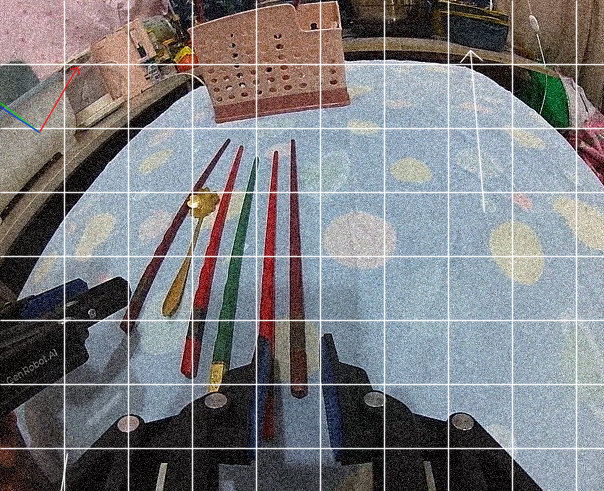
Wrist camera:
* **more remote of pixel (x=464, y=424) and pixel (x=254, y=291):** pixel (x=254, y=291)
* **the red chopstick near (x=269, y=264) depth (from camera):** 17.3 cm
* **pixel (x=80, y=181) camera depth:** 40.5 cm
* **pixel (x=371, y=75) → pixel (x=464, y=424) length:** 51.2 cm
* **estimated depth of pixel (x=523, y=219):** 16.3 cm
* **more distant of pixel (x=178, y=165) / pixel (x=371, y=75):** pixel (x=371, y=75)
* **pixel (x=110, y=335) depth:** 15.8 cm
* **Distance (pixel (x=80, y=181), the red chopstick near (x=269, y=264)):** 46.5 cm
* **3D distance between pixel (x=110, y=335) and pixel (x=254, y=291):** 10.7 cm
